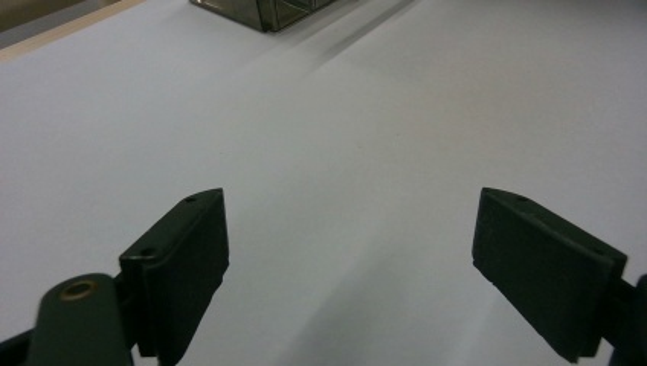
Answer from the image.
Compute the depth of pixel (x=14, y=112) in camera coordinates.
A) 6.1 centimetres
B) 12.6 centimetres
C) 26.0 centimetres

C)

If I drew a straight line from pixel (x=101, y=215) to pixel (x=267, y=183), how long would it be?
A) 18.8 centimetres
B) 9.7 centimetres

B)

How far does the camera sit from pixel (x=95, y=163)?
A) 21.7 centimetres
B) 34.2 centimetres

A)

